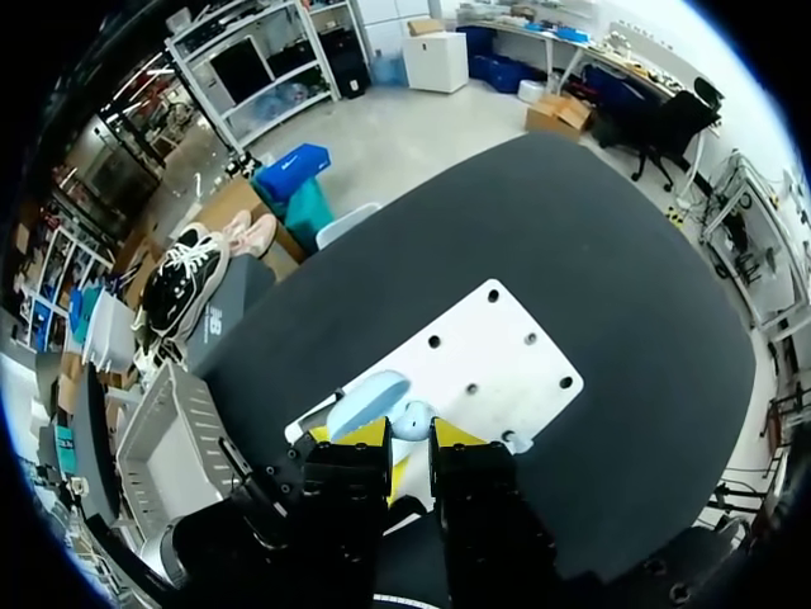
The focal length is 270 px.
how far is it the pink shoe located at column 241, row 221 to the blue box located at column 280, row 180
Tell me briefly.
roughly 0.392 m
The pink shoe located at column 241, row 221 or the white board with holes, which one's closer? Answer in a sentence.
Pretty sure it's the white board with holes.
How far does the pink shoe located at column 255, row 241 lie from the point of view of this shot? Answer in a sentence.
I'd say 0.660 m.
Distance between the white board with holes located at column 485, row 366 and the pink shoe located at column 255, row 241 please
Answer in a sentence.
My estimate is 0.717 m.
